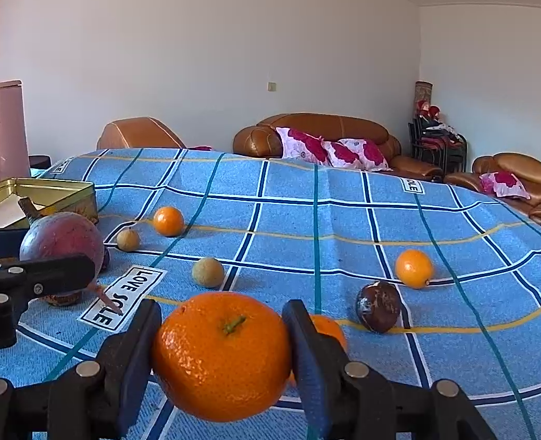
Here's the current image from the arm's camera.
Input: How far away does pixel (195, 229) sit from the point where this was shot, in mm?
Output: The camera is 382 millimetres from pixel (195, 229).
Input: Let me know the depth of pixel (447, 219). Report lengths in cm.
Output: It's 40.4 centimetres away.
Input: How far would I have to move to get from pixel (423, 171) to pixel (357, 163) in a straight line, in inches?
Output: The distance is about 37.4 inches.
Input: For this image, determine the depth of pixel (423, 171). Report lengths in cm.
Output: I'd estimate 310.3 centimetres.
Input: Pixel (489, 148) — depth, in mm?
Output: Somewhere near 3256 millimetres.
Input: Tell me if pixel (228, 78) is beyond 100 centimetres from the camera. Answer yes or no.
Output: Yes.
